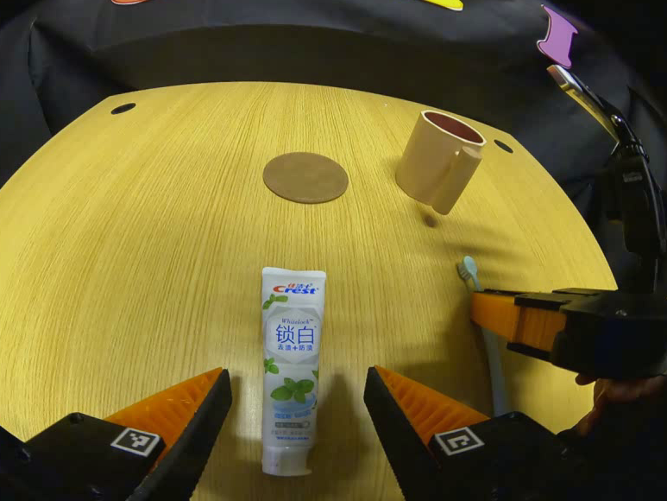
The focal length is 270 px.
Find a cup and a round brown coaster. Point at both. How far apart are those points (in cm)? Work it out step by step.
Cup: at (440, 158), depth ≈ 23.7 cm
Round brown coaster: at (305, 177), depth ≈ 28.1 cm
Difference across the image ≈ 13.9 cm
Depth difference = 28.1 - 23.7 = 4.4 cm
Distance = sqrt(difference across the image^2 + depth difference^2) = sqrt(13.9^2 + 4.4^2) = 14.6 cm
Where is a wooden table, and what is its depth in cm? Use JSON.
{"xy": [97, 294], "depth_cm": 17.6}
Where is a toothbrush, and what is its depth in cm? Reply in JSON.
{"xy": [468, 272], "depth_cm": 23.0}
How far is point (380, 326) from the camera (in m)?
0.198
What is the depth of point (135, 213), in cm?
22.6
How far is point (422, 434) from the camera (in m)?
0.076
